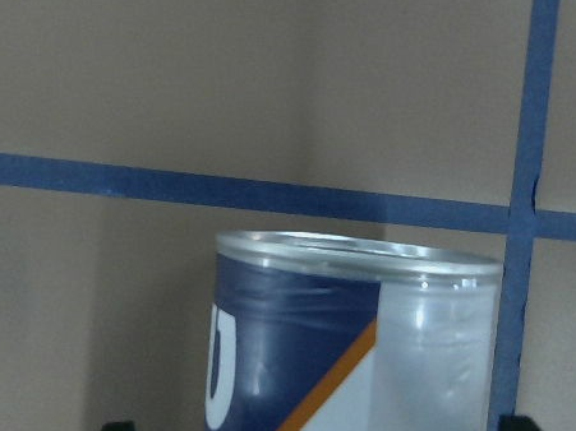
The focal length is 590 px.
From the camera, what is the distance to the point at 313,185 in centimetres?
19.7

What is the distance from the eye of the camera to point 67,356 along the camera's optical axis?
0.19 meters

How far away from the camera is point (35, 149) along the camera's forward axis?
0.18 meters

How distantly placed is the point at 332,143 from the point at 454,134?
42 mm

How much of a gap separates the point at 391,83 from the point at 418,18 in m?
0.02

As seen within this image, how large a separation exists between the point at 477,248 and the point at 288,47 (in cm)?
9.4

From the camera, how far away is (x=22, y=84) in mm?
182

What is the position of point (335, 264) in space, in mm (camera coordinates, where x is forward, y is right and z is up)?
(129, 10, -11)

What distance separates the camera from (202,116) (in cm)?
19.1

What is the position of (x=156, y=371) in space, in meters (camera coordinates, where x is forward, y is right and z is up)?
(0.191, -0.043, -0.051)

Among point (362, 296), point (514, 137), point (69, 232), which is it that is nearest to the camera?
point (362, 296)

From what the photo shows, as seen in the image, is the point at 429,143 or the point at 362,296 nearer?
the point at 362,296

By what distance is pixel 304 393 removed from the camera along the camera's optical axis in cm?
13.0

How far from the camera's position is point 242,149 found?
0.19 m

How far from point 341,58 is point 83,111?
85mm

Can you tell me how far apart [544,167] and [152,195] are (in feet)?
0.44

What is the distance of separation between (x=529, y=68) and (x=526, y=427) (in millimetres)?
125

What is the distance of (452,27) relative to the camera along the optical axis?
0.20 m

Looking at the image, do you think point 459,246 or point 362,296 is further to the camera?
point 459,246

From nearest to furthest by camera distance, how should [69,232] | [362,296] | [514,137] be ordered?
1. [362,296]
2. [69,232]
3. [514,137]

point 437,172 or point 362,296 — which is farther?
point 437,172

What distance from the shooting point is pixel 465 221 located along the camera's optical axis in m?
0.20

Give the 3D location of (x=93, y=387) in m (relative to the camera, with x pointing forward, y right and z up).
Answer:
(0.188, -0.062, -0.055)
